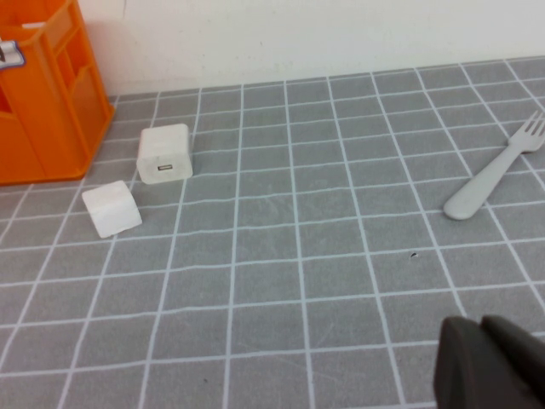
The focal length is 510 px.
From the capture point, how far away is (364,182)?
46.0 cm

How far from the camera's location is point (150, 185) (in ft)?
1.59

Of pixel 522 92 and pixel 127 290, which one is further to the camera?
pixel 522 92

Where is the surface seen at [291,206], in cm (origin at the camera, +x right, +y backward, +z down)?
(1.8, -44.1, -0.8)

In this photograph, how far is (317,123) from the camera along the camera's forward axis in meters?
0.55

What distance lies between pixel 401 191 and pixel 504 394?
37.3 centimetres

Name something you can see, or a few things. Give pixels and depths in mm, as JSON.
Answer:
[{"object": "pale fork", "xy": [496, 168], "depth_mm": 448}]

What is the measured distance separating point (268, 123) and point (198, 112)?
0.290 feet

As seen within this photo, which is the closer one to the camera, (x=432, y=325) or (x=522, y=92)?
(x=432, y=325)

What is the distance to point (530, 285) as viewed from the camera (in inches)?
13.91

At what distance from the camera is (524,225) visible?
40.0 centimetres

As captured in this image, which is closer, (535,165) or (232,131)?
(535,165)

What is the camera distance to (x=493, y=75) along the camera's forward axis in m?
0.60

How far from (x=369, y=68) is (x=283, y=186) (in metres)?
0.25

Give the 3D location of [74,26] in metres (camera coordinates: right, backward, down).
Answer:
(-0.193, -0.514, -0.187)

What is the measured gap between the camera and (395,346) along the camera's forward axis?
322 millimetres

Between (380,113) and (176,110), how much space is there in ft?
0.76

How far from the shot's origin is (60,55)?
480mm
